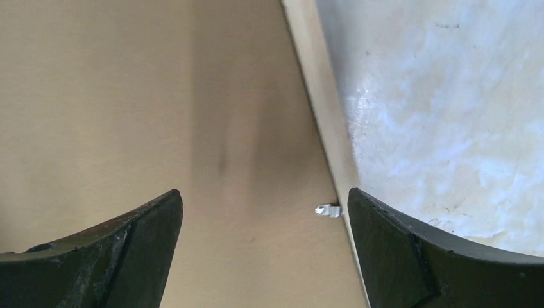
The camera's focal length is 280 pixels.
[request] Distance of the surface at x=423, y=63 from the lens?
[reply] roughly 156 mm
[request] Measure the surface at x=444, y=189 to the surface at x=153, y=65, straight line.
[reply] roughly 202 mm
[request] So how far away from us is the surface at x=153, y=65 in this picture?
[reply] roughly 165 mm
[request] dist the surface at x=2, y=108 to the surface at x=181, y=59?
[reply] roughly 126 mm
